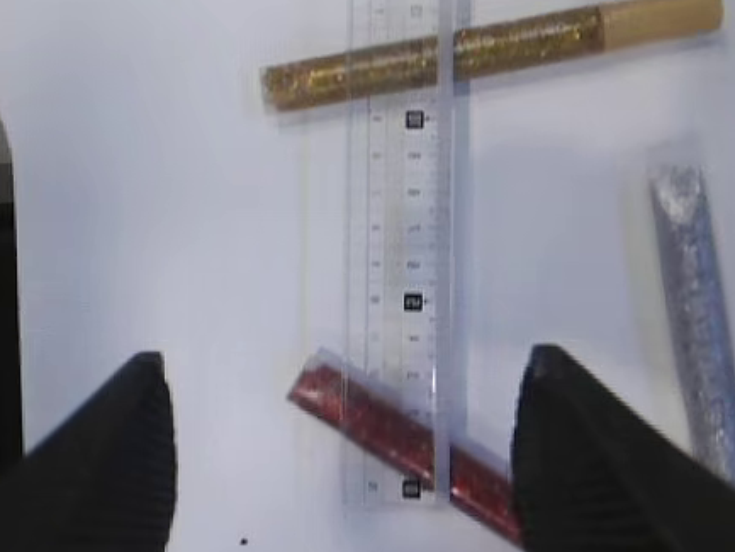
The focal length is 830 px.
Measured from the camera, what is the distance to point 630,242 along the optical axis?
241mm

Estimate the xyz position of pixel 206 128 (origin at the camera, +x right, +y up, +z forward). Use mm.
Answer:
(-49, 45, 251)

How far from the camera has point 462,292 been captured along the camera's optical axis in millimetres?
247

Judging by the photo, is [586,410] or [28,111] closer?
[586,410]

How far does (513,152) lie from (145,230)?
0.114m

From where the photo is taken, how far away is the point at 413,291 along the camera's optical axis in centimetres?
24.0

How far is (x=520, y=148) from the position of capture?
0.243 meters

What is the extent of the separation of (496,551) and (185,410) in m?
0.100

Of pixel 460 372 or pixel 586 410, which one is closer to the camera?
pixel 586 410

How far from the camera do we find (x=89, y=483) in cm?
8.5

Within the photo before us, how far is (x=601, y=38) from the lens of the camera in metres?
0.227

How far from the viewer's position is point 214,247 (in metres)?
0.253

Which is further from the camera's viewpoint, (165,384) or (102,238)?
(102,238)

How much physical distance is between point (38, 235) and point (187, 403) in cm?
7.0

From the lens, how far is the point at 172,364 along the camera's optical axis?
256 mm

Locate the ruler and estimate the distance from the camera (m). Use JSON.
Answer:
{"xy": [401, 202], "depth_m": 0.245}

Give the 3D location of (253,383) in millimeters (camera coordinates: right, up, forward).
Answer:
(-34, -32, 254)

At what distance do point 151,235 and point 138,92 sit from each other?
44 mm
